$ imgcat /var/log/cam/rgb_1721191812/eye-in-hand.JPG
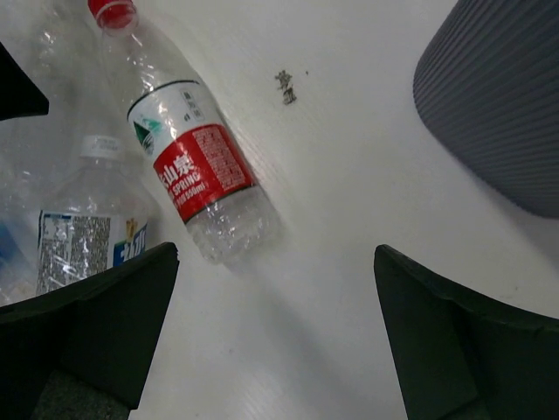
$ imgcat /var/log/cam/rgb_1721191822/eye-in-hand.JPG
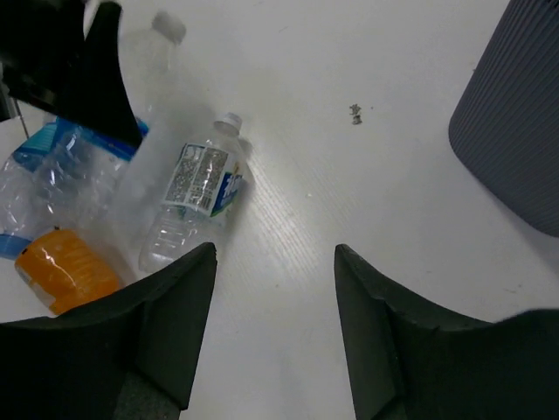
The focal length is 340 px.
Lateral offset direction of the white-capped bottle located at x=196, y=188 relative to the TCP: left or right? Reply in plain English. That's left.
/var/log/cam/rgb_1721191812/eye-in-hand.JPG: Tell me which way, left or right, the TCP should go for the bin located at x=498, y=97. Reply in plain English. Right, as far as I can tell.
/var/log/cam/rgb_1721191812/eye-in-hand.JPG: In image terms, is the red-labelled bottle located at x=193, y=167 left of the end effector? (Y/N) Y
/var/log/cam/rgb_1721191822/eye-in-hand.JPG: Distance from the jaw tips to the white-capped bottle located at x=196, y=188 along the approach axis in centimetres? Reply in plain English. Something like 15.0 centimetres.
